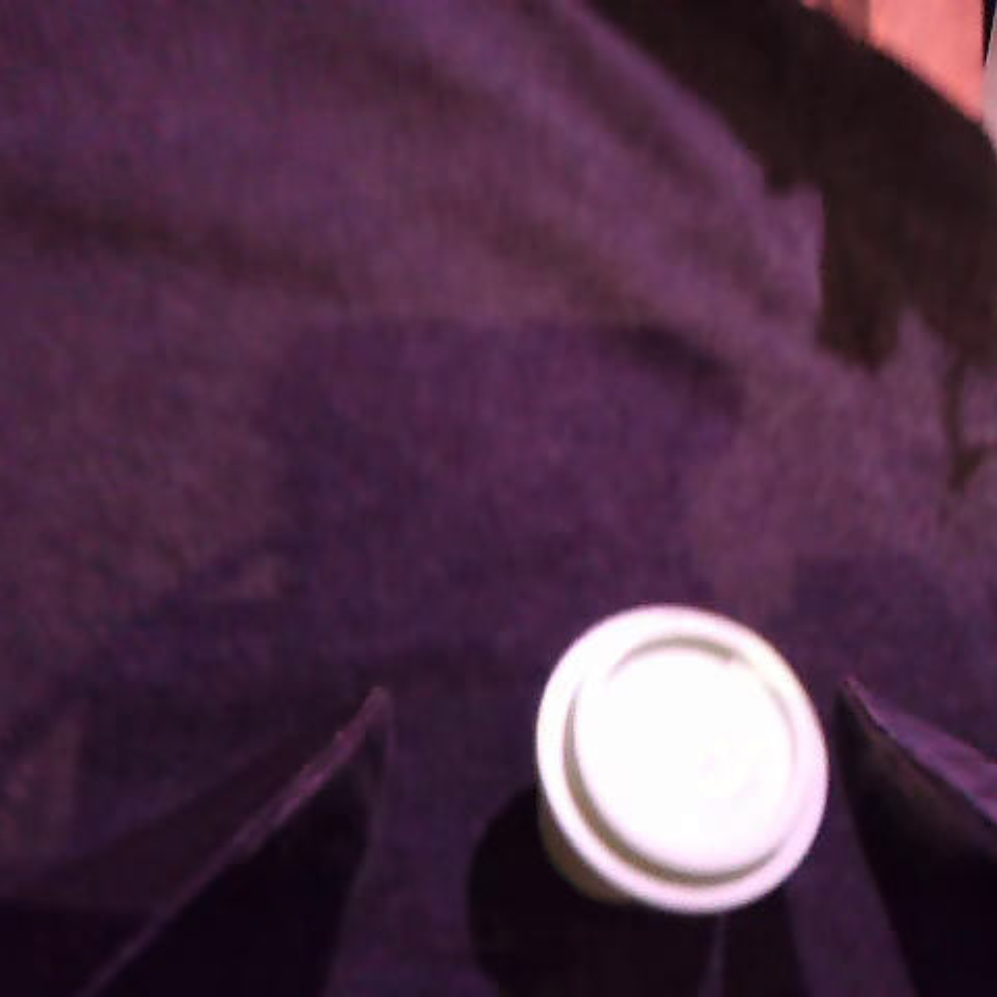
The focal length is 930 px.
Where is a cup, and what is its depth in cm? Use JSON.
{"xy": [682, 757], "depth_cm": 10.9}
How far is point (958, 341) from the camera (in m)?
0.222
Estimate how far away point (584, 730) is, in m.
0.109
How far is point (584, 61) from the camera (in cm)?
22.3
